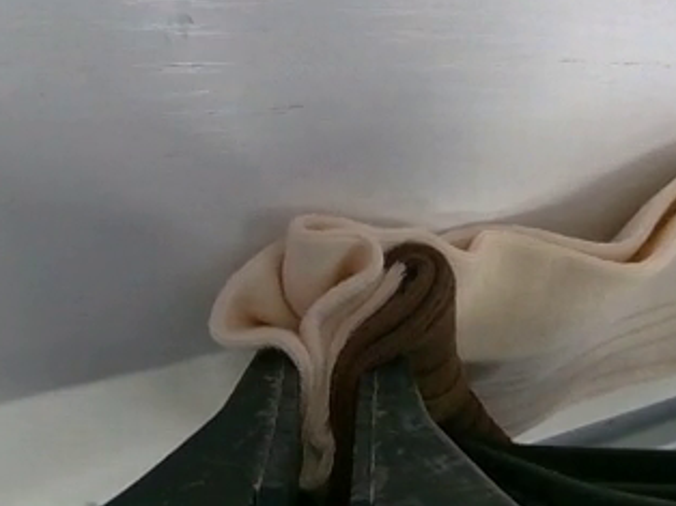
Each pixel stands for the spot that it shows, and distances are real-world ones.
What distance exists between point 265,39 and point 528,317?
0.302 feet

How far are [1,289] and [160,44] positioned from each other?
43mm

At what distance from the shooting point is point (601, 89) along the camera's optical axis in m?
0.15

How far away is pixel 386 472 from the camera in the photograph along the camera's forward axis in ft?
0.29

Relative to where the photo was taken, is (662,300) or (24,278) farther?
(662,300)

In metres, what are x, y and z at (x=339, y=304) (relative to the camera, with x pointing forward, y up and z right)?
(0.137, -0.008, 0.000)

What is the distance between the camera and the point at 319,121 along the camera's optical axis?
126 mm

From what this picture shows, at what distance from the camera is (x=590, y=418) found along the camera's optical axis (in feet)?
0.86

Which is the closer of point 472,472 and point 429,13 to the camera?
point 472,472

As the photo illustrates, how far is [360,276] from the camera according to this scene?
137mm

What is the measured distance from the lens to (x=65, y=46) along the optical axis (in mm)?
100

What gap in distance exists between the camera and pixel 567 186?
168 millimetres

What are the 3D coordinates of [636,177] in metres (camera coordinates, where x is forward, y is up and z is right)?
(0.177, 0.016, 0.064)

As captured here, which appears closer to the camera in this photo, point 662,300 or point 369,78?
point 369,78

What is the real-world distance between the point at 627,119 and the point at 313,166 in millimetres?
68

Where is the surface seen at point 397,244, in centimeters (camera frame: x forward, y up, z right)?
(14.6, 0.1, 1.0)

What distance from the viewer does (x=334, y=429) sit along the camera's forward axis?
126mm

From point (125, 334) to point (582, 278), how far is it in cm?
9.3

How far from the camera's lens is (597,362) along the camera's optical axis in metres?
0.20

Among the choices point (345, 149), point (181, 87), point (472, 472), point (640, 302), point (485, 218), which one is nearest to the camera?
point (472, 472)

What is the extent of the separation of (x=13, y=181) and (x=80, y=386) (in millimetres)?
45

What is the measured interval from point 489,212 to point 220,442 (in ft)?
0.27

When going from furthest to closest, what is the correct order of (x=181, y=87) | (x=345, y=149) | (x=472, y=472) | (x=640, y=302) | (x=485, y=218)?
1. (x=640, y=302)
2. (x=485, y=218)
3. (x=345, y=149)
4. (x=181, y=87)
5. (x=472, y=472)
